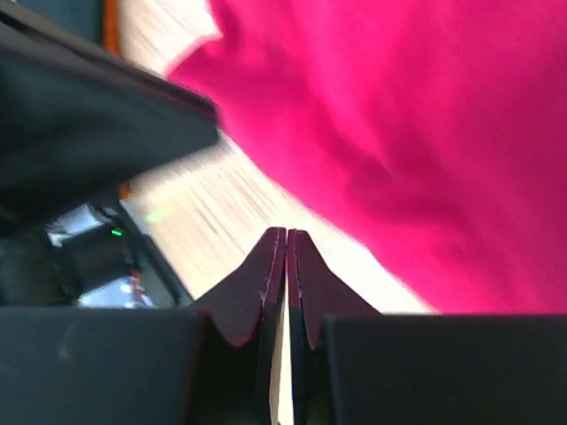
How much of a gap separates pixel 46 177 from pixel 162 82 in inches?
1.86

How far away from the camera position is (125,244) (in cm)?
49.5

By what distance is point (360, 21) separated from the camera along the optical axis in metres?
0.160

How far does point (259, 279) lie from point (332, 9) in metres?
0.111

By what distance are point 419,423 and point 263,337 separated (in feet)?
0.124

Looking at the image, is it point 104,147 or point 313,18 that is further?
point 313,18

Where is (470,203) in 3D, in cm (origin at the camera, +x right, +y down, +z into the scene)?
(5.7, -0.3, 14.7)

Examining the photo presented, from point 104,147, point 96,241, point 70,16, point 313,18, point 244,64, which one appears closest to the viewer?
point 104,147

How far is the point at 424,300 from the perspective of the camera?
16.6 cm

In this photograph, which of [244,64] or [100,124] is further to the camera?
[244,64]

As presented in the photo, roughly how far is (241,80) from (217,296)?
14.8 cm

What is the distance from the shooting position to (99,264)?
481 mm

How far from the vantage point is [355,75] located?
166 millimetres

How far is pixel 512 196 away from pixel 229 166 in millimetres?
190

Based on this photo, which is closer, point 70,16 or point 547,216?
point 547,216

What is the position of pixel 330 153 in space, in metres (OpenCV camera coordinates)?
(0.018, -0.022, 0.183)

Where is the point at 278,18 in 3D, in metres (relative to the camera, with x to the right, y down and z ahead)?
(-0.002, -0.081, 0.198)

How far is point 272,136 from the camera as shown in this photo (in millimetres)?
204

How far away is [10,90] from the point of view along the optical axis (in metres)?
0.131

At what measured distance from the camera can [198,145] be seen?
0.168m

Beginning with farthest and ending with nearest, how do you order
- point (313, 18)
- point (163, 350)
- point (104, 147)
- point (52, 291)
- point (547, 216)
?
point (52, 291) → point (313, 18) → point (104, 147) → point (547, 216) → point (163, 350)

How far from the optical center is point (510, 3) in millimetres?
121

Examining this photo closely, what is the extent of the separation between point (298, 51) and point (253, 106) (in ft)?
0.104
